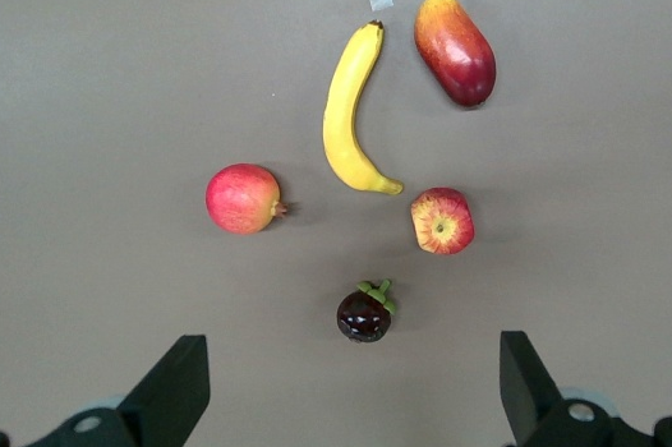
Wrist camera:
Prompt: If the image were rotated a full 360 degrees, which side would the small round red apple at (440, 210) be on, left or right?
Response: right

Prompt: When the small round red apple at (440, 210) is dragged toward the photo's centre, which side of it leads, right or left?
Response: left

